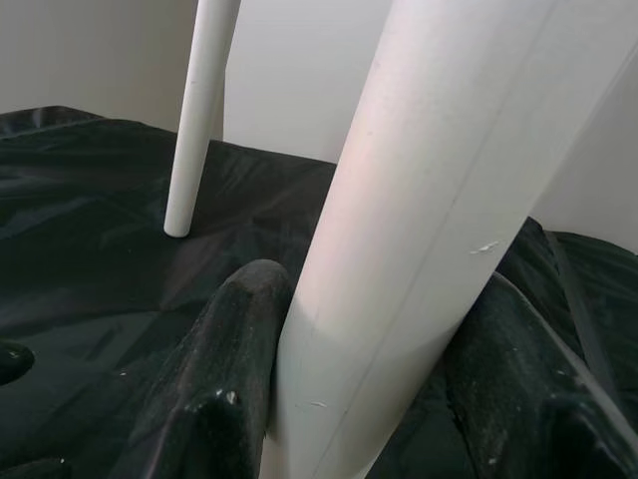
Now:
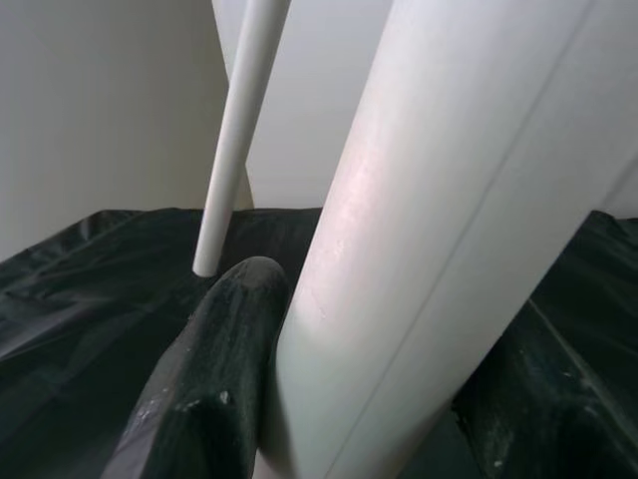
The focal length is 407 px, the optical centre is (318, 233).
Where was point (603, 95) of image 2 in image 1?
out of view
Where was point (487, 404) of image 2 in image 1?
on the gripper
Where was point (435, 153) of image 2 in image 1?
out of view
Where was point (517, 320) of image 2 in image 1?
on the gripper
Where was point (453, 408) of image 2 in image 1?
on the gripper
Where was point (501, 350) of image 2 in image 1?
on the gripper
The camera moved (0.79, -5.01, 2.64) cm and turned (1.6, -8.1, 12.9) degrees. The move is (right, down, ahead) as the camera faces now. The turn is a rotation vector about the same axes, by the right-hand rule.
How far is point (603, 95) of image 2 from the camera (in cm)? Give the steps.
Same point in image 1: out of view, so can't triangulate
Estimated depth ≈ 5.2 cm
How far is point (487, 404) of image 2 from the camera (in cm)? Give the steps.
Same point in image 1: it moves with the camera, so can't triangulate
Estimated depth ≈ 6.2 cm
